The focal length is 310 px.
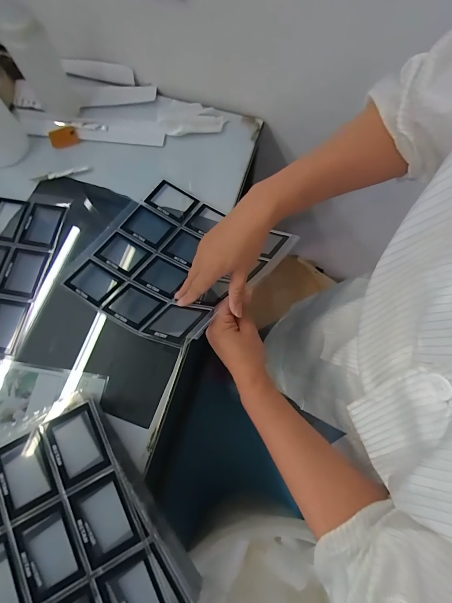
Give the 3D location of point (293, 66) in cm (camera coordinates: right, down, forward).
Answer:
(11.0, -38.5, 50.0)

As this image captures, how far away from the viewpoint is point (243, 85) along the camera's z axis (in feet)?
1.864

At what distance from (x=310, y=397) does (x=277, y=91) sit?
1.776ft

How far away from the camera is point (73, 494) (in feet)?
1.232

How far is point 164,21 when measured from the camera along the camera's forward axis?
51.4 centimetres

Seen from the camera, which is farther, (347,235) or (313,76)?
(347,235)

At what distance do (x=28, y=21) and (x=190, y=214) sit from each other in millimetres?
389

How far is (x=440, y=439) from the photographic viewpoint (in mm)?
191

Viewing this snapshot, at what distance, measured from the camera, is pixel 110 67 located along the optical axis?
63.9 cm

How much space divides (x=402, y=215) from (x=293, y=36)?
57.2cm

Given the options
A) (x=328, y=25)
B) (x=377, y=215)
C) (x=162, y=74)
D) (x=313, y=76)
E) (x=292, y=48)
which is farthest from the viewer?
(x=377, y=215)

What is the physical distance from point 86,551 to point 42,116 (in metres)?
0.747

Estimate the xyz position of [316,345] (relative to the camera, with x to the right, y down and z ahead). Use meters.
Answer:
(0.136, 0.066, 0.459)

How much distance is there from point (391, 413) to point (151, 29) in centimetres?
68.7

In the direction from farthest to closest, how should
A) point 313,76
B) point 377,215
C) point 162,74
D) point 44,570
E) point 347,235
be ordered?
point 347,235
point 377,215
point 162,74
point 313,76
point 44,570

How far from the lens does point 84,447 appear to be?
391 mm

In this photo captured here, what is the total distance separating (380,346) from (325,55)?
46.1cm

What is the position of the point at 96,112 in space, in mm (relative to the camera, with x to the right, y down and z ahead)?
(-264, -386, 626)

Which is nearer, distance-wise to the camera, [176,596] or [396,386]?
[396,386]

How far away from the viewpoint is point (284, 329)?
0.591 metres

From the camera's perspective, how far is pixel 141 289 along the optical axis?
0.483 m

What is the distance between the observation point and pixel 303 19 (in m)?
0.412

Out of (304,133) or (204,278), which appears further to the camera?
(304,133)
